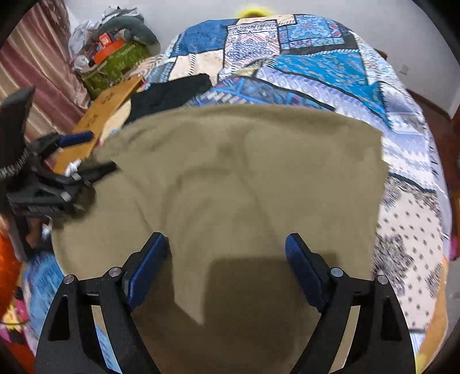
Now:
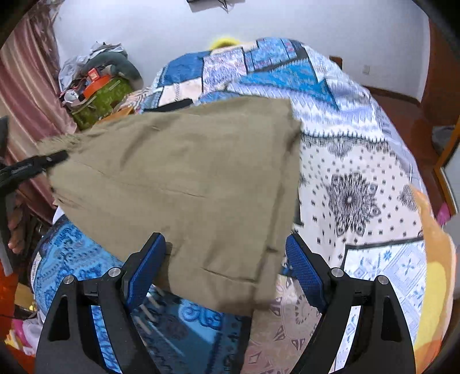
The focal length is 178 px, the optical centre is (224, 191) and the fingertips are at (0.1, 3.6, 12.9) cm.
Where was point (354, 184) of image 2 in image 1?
[392, 254]
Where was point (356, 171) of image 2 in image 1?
[398, 234]
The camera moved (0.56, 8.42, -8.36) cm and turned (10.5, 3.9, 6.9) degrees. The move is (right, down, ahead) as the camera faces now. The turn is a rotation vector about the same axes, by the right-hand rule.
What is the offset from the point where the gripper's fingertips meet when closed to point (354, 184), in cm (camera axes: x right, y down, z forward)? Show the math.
Match in image 1: (392, 254)
Lens distortion: too large to triangulate
Estimated depth ~ 21.2 cm
Right of the camera ~ 19.2 cm
Down from the camera ~ -1.0 cm
Offset = (right, down, depth) - fingertips = (19.2, -1.0, 21.2) - (0.1, 3.6, 12.9) = (19.1, -4.6, 8.3) cm
If I closed now, would that point be between the fingertips? no
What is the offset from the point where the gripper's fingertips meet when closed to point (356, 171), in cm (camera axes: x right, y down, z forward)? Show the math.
Match in image 1: (398, 234)
Lens distortion: too large to triangulate
Estimated depth ~ 22.6 cm
Right of the camera ~ 20.9 cm
Down from the camera ~ -3.1 cm
Offset = (right, down, depth) - fingertips = (20.9, -3.1, 22.6) - (0.1, 3.6, 12.9) = (20.8, -6.7, 9.7) cm
If I closed now, would that point be between the fingertips? no
